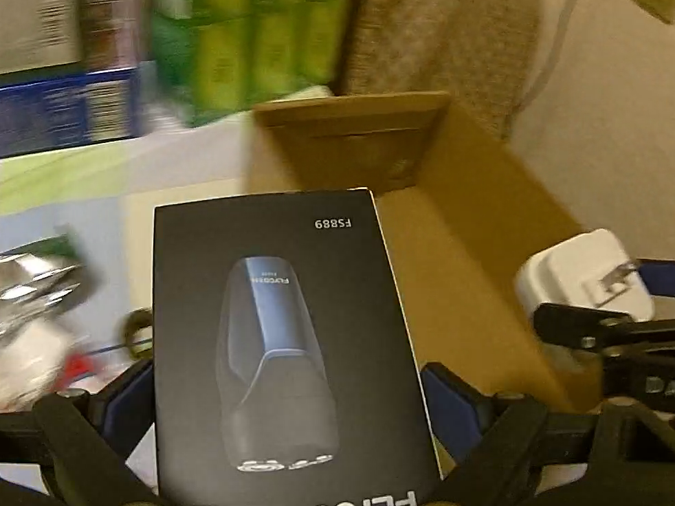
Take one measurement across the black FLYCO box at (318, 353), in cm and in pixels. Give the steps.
Physical size ≈ 7.4 cm
Opposite edges: (155, 359), (411, 350)
Apparent size = √((411 - 155)² + (359 - 350)²) = 256 px
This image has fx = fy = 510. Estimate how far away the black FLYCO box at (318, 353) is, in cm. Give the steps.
Depth = focal length · physical size / apparent size = 510 · 7.4 / 256 = 14.7 cm
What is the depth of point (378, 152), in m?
0.50
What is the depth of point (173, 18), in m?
0.50
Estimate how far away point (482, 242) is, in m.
0.49
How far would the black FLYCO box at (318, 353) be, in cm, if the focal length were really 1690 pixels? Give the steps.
Depth = focal length · physical size / apparent size = 1690 · 7.4 / 256 = 48.9 cm
